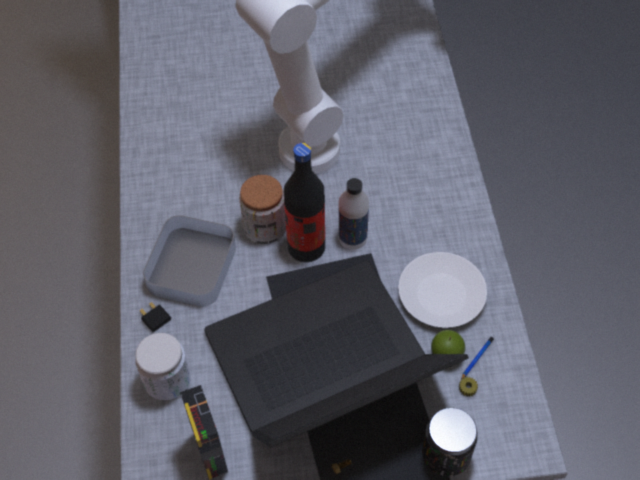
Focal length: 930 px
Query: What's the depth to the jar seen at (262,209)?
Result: roughly 1.76 m
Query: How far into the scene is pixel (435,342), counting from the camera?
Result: roughly 1.67 m
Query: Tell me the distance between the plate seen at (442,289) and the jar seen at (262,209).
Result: roughly 0.38 m
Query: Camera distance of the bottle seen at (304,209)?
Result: roughly 1.69 m
